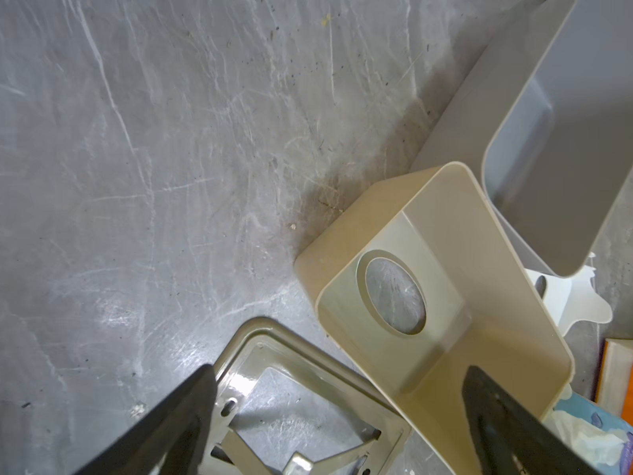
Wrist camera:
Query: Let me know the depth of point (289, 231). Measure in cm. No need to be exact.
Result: Approximately 21cm
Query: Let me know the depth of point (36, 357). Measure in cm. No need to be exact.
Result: Approximately 18cm
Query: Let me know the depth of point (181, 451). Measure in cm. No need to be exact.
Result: Approximately 8cm
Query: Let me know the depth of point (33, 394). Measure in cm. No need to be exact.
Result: Approximately 18cm
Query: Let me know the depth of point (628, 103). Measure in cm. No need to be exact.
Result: Approximately 22cm
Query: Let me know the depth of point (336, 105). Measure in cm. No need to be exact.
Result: Approximately 21cm
